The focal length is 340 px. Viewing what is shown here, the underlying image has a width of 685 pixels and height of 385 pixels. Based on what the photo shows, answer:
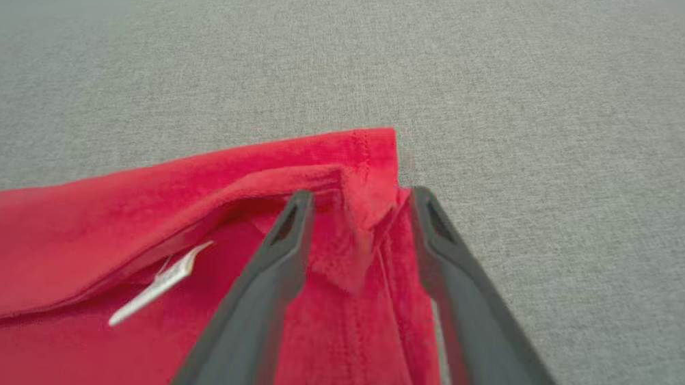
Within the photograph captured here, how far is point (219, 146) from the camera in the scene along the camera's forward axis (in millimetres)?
177

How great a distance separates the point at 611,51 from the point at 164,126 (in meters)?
0.28

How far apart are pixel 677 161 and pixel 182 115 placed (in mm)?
264

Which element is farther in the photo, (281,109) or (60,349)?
(281,109)

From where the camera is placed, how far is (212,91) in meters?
0.20

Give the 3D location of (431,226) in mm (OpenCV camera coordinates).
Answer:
(23, 9, 86)

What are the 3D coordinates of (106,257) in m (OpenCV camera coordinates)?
(-0.093, 0.026, 0.134)

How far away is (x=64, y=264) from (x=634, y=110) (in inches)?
11.30

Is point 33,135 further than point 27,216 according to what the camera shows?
Yes

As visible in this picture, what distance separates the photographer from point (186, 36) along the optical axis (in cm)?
23.3

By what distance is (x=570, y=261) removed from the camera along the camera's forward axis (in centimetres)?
14.0

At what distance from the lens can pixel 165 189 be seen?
140mm

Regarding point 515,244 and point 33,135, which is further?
point 33,135

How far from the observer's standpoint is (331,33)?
22.3 cm

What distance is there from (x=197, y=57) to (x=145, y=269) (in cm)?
14.6

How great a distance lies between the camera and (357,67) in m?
0.20

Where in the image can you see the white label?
[162, 282]

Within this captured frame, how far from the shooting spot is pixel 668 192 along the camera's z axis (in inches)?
6.04
